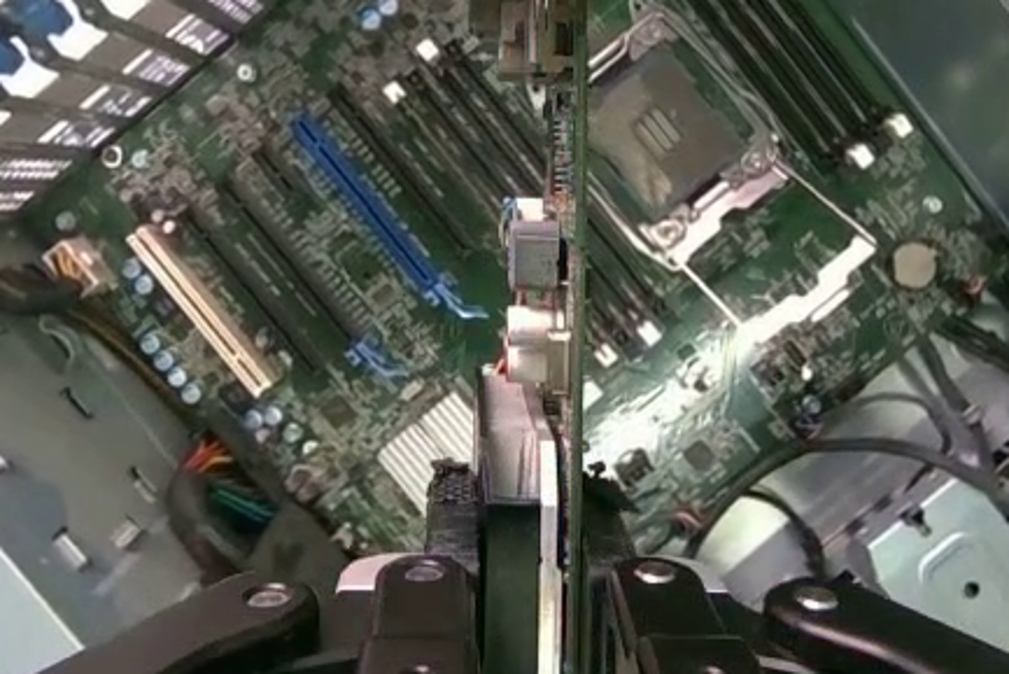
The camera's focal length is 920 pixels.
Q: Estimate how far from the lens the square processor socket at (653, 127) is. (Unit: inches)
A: The depth is 15.4 inches.
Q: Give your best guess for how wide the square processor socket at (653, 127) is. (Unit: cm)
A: 5.9 centimetres, roughly.
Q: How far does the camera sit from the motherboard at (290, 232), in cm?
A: Around 39.3 centimetres.
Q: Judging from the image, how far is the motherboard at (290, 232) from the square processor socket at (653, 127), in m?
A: Straight line: 0.161 metres.
